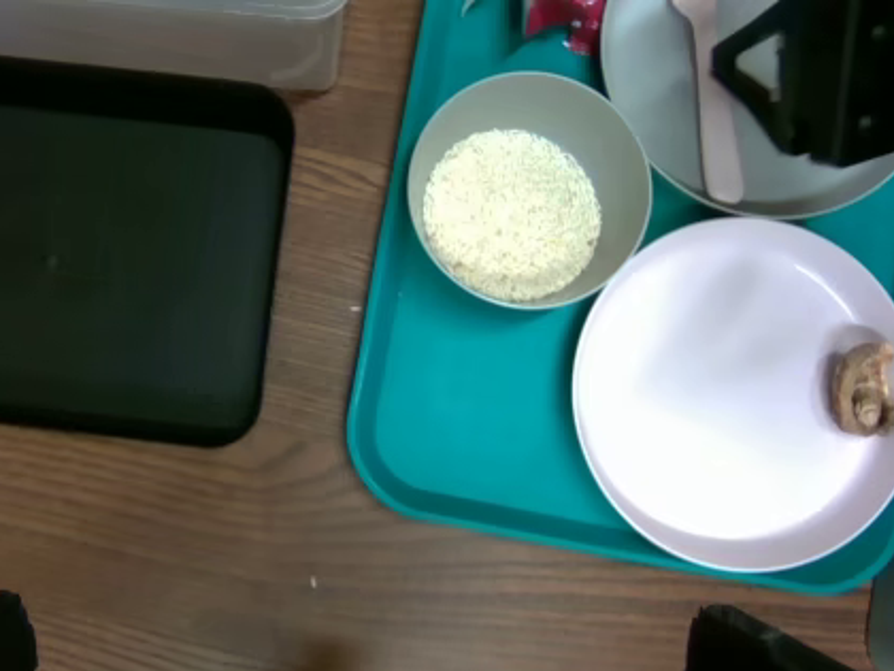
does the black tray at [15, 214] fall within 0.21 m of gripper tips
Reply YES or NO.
NO
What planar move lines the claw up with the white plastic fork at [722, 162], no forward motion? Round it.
0.20 m right, 0.01 m up
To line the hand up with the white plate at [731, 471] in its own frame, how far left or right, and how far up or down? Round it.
0.20 m right, 0.14 m down
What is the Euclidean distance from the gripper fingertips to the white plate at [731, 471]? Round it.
0.35 m
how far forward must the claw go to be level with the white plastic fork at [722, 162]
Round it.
0.33 m
